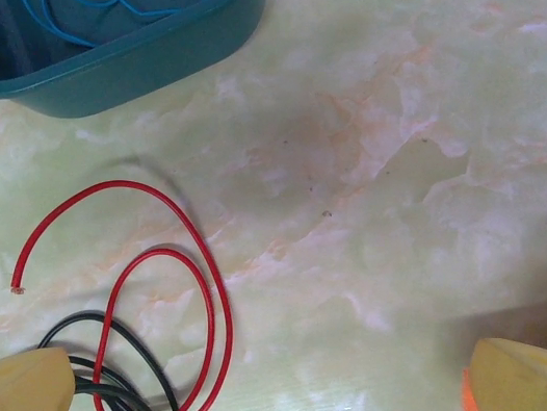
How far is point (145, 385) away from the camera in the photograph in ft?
0.645

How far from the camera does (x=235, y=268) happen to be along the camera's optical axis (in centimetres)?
20.2

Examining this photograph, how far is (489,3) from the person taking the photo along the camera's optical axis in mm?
213

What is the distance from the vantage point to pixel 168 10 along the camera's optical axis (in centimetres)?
21.3

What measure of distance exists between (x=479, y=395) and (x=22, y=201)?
220mm

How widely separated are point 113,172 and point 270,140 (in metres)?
0.084

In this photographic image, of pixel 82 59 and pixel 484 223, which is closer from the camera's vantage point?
pixel 82 59

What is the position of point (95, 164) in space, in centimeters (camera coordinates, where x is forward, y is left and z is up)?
(21.1, 9.4, 2.1)

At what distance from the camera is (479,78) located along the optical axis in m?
0.208

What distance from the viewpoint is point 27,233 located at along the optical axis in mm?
208

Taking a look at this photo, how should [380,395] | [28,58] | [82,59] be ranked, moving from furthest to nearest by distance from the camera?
[28,58], [380,395], [82,59]

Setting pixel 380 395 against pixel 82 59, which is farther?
pixel 380 395

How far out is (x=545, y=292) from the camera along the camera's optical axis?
19.5 cm

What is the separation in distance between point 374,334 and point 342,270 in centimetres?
3.4

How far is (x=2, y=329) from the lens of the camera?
0.202 meters

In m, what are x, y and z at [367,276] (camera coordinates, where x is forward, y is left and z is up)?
(0.199, -0.046, -0.035)

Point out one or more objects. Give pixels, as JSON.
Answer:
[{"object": "black cable", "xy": [120, 397]}]

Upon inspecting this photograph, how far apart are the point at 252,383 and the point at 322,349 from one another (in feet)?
0.125
